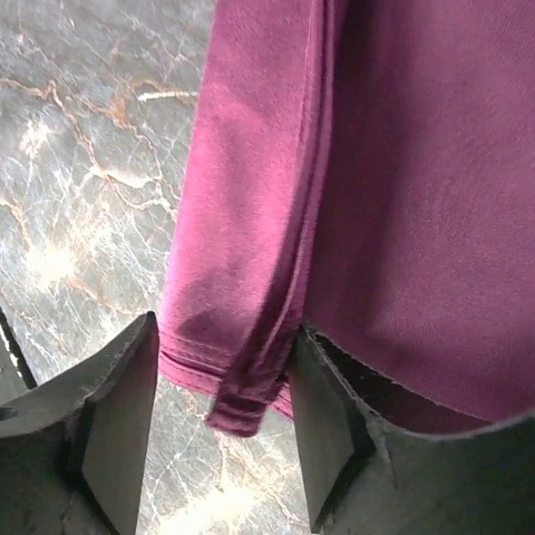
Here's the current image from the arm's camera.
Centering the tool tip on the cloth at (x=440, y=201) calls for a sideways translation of 2.3 inches right.
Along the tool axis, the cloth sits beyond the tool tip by 0.6 inches.
